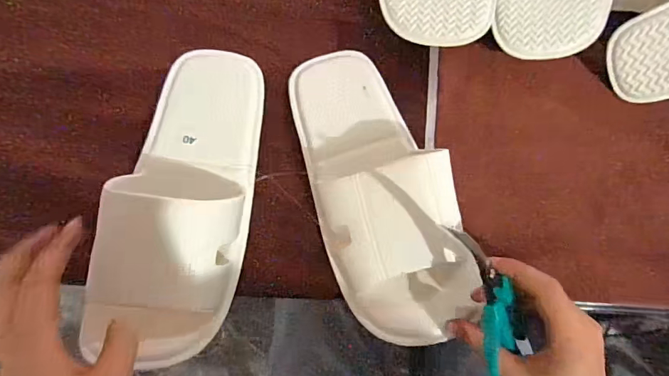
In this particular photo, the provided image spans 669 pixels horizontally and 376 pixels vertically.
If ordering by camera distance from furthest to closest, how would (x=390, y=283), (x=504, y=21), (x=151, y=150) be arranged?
(x=504, y=21)
(x=151, y=150)
(x=390, y=283)

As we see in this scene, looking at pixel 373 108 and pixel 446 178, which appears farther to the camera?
pixel 373 108

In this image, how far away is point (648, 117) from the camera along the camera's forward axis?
0.435m

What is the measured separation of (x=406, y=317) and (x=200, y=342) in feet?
0.534

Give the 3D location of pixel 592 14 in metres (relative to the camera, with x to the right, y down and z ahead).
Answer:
(0.243, -0.163, 0.416)

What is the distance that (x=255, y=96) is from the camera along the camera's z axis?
413mm

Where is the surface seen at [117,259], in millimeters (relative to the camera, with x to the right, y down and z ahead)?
(-164, 54, 333)

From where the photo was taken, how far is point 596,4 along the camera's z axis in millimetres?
416

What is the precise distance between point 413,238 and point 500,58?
8.57 inches

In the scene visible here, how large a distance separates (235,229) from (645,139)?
1.334ft

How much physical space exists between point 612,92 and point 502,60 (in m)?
0.112

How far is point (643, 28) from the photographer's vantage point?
1.316 ft

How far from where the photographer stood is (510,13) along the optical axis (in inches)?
16.73

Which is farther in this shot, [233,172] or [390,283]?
[233,172]

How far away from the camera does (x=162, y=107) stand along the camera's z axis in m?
0.398

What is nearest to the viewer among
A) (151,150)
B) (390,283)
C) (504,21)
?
(390,283)

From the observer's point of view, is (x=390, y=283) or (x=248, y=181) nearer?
(x=390, y=283)

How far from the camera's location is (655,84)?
0.420 m

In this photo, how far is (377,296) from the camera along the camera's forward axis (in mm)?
349

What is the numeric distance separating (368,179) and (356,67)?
0.132 metres

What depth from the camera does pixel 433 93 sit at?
43.8 cm

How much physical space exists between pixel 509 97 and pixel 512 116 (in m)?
0.020

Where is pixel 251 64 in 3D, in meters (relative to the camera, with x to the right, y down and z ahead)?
(-0.078, -0.117, 0.417)
